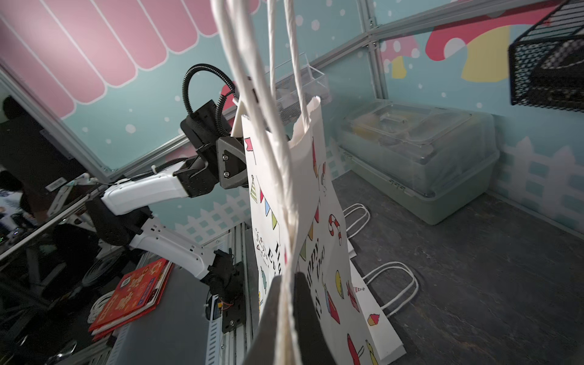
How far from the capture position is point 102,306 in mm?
844

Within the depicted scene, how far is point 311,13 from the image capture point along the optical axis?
0.658 meters

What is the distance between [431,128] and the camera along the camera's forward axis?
491 millimetres

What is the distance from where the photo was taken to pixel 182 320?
64.4cm

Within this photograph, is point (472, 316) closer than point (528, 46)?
No

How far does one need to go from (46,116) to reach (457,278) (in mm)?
1136

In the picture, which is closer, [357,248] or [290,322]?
[290,322]

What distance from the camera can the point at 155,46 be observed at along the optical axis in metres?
0.605

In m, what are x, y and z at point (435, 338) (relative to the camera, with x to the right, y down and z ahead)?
(0.274, 0.280, 0.379)

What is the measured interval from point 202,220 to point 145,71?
0.534 metres

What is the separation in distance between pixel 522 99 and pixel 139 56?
0.857 meters

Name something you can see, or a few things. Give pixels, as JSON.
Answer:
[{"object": "flattened bag", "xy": [328, 252]}]

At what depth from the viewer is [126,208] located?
427 mm

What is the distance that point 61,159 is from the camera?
2.380ft

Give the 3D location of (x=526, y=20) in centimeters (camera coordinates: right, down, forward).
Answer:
(42.1, -25.5, 35.8)

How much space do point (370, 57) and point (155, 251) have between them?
0.878m

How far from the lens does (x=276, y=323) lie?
66 millimetres

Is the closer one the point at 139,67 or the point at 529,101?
the point at 529,101
